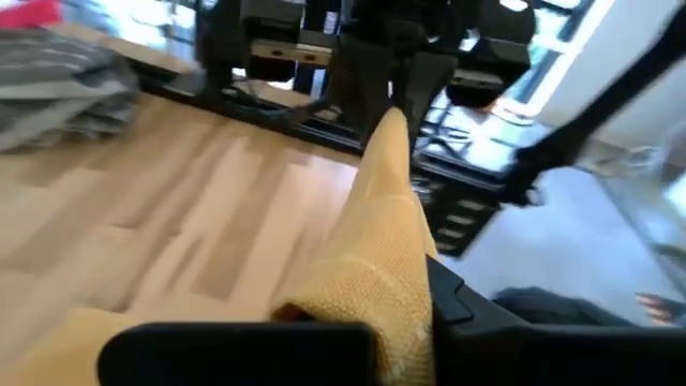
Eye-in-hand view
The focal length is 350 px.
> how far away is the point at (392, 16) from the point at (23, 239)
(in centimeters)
43.6 centimeters.
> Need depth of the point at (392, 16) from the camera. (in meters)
0.218 meters.
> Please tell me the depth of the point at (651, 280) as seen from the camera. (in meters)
1.755 meters.
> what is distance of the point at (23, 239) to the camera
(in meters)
0.369 meters.
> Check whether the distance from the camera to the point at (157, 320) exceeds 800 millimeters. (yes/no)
No.
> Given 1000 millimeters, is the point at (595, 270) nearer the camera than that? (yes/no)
No.
